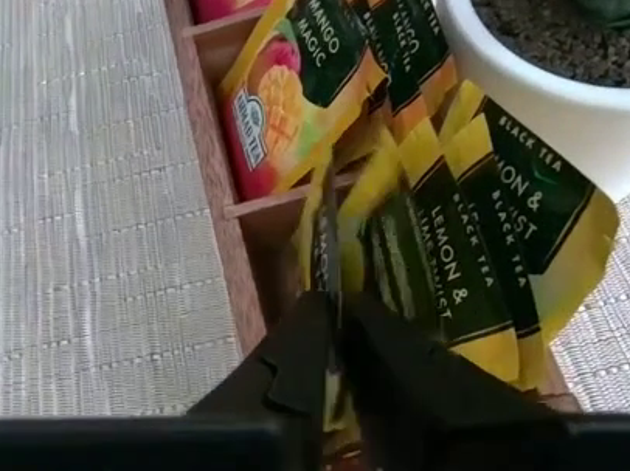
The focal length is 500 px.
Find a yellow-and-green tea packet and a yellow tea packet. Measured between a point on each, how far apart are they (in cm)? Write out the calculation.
Yellow-and-green tea packet: at (466, 147), depth: about 12.5 cm
Yellow tea packet: at (304, 76), depth: about 15.3 cm
Offset across the image: about 4.7 cm
Depth offset = 15.3 - 12.5 = 2.8 cm
Distance = sqrt(offset across the image^2 + depth offset^2) = sqrt(4.7^2 + 2.8^2) = 5.5 cm
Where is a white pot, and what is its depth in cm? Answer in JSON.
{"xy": [618, 129], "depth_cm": 13.6}
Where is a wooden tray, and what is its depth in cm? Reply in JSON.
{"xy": [252, 223], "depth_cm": 15.7}
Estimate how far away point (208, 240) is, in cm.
20.2
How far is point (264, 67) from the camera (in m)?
0.169
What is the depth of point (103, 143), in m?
0.227
